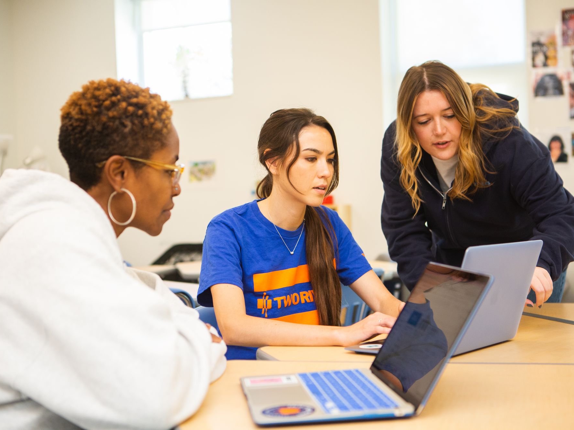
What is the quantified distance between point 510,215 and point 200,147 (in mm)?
3649

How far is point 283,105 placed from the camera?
477 cm

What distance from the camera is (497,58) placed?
170 inches

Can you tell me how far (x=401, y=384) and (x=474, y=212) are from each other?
1.08 m

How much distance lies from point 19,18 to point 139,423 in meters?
5.84

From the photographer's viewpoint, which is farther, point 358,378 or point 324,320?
point 324,320

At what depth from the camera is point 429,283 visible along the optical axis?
90cm

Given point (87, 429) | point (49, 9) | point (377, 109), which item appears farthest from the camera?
point (49, 9)

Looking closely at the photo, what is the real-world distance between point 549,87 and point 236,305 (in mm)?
3601

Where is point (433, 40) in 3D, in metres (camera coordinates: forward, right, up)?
(4.48, 1.27, 1.51)

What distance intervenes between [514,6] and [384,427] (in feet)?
14.3

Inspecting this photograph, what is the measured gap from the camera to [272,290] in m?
1.53

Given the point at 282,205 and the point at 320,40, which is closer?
the point at 282,205

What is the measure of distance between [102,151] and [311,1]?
4.13 meters

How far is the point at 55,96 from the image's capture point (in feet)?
17.5

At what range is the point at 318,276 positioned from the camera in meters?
1.59

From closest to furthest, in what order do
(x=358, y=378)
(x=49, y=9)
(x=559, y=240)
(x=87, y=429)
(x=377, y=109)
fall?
(x=87, y=429)
(x=358, y=378)
(x=559, y=240)
(x=377, y=109)
(x=49, y=9)

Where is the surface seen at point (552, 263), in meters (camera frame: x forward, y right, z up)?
(1.38, 0.71, -0.13)

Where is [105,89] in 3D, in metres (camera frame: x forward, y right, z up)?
(0.91, -0.32, 0.22)

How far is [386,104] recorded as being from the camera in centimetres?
452

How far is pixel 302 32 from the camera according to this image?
464 cm

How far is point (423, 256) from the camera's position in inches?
67.0
